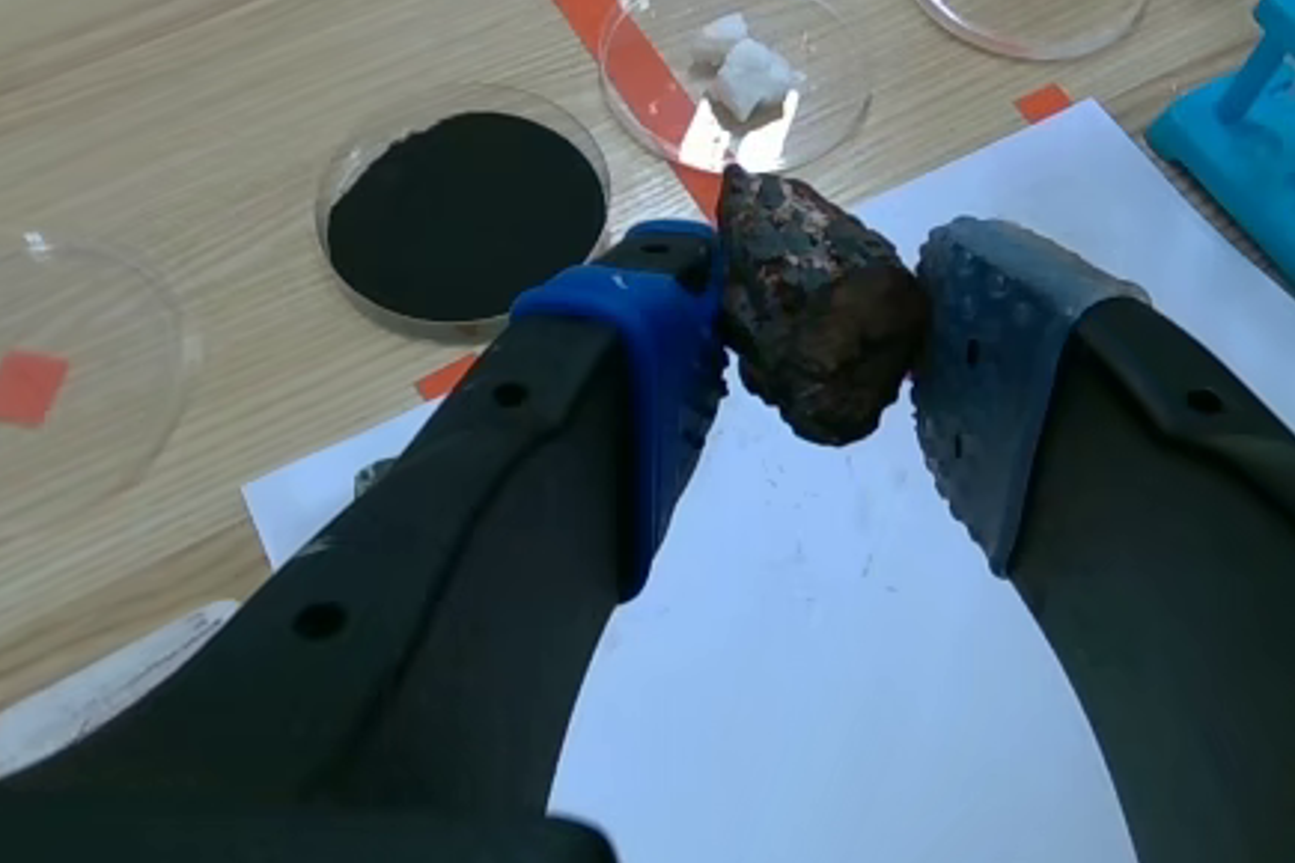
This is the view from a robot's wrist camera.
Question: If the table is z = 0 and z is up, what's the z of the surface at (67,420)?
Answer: 0 millimeters

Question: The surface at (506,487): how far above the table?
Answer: 210 millimeters

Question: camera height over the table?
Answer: 296 millimeters

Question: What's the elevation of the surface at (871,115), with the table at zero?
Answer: 0 millimeters

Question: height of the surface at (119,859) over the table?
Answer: 239 millimeters

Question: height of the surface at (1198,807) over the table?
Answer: 195 millimeters

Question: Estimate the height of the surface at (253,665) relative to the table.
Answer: 220 millimeters

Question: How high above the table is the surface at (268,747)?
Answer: 224 millimeters

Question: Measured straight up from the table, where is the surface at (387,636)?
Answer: 219 millimeters

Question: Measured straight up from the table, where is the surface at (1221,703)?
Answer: 203 millimeters

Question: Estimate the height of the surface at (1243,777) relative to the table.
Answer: 203 millimeters

